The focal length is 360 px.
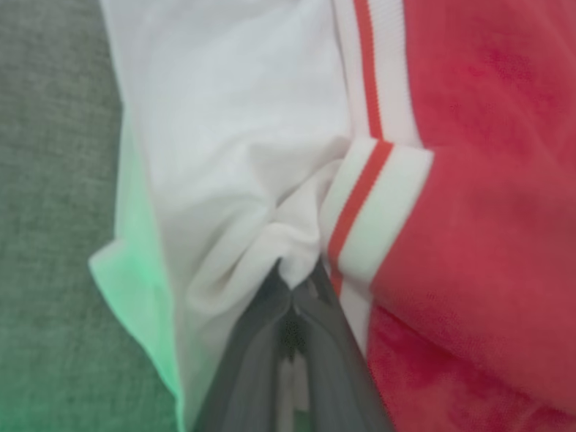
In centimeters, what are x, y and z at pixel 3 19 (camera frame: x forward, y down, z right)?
(6.5, -3.7, -5.5)

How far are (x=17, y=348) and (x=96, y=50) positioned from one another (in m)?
0.058

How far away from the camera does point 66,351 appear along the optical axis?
6.5 cm

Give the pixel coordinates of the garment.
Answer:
(523,194)

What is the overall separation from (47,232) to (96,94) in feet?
0.096

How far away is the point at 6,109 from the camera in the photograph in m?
0.064

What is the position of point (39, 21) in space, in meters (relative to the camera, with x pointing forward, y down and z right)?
(0.068, -0.038, -0.049)

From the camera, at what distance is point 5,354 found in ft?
0.198

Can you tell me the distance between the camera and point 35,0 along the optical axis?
0.068 m

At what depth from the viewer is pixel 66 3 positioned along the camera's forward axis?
71 mm

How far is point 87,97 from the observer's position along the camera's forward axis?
0.234ft

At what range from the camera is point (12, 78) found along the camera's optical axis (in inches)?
2.55

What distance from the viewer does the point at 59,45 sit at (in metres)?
0.069
